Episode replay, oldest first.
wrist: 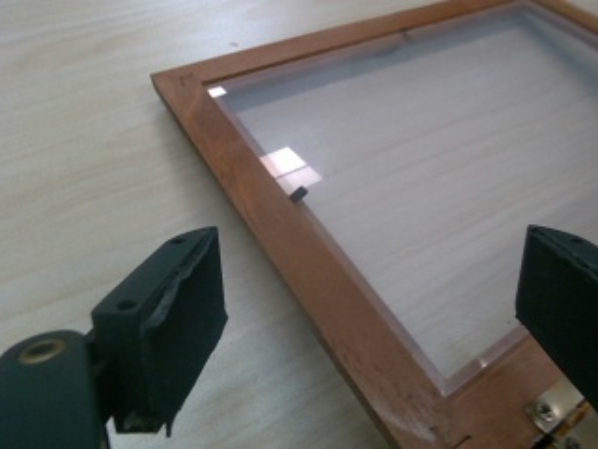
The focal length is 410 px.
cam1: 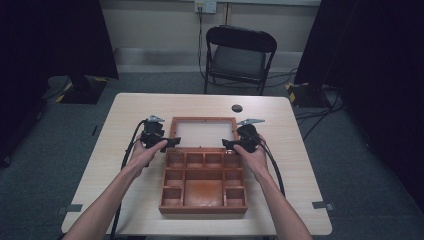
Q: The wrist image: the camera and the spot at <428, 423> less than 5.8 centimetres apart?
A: no
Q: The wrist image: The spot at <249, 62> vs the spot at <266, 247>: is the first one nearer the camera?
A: no
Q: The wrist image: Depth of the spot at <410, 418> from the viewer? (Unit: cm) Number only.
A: 8.6
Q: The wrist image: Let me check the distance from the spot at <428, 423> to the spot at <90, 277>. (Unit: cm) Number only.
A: 12.9
